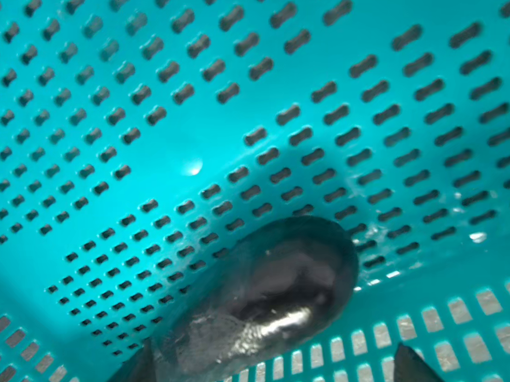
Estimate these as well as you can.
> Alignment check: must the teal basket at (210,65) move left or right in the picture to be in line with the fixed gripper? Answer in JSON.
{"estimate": "right"}
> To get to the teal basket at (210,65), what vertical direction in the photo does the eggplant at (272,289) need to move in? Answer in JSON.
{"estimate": "up"}
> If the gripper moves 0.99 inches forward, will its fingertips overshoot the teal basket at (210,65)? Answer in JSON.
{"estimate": false}
